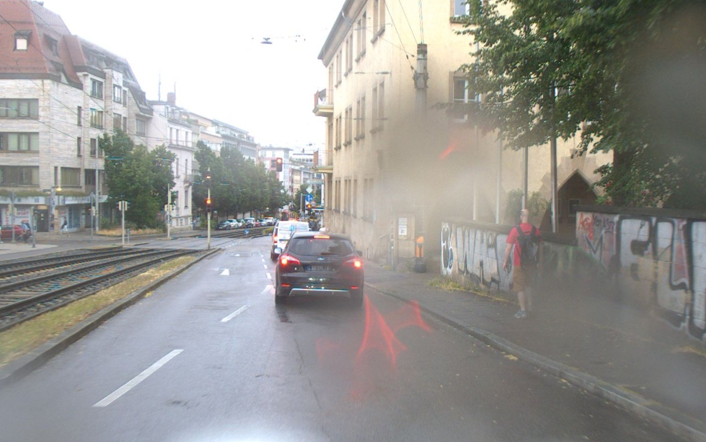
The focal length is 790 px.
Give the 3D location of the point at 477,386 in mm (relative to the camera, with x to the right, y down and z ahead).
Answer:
(1367, 1727, 8691)

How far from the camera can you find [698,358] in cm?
951

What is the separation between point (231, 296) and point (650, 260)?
1065 centimetres

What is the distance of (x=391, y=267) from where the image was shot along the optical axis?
2983 centimetres

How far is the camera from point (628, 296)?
11.5 metres

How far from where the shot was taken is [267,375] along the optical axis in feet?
28.9

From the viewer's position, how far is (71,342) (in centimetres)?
1019

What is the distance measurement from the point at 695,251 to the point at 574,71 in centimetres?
446

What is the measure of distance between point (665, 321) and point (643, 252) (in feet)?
3.47

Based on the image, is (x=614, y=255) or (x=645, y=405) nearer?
(x=645, y=405)

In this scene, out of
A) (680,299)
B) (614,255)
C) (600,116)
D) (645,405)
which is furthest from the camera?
(600,116)

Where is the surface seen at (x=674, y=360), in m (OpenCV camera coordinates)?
(3.84, 1.59, 9.51)

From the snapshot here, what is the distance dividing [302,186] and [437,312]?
144 feet

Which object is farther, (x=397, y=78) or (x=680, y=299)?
(x=397, y=78)

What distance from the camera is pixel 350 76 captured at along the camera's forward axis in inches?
1758

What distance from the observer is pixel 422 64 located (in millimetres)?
30084

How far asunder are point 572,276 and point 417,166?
16941 millimetres

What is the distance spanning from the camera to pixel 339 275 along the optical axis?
15113 mm

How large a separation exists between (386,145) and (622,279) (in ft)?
68.4

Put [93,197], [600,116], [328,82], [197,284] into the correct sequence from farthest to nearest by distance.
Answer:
[93,197] > [328,82] > [197,284] > [600,116]

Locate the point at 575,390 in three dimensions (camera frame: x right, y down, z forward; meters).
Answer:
(2.38, 1.72, 8.46)

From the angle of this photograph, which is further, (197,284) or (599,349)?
(197,284)

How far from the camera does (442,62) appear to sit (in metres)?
31.1
